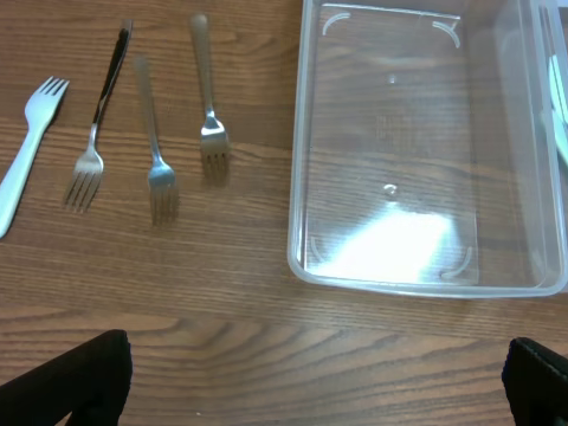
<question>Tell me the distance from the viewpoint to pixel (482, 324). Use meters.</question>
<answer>approximately 0.315 meters</answer>
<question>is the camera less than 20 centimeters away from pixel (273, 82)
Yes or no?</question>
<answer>no</answer>
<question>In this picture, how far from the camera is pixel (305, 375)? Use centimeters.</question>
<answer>approximately 30.8 centimeters</answer>
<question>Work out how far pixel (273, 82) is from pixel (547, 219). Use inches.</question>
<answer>approximately 10.6 inches</answer>
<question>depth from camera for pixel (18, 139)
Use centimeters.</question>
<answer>approximately 36.7 centimeters</answer>
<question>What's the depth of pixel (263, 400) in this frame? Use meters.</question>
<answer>approximately 0.303 meters</answer>
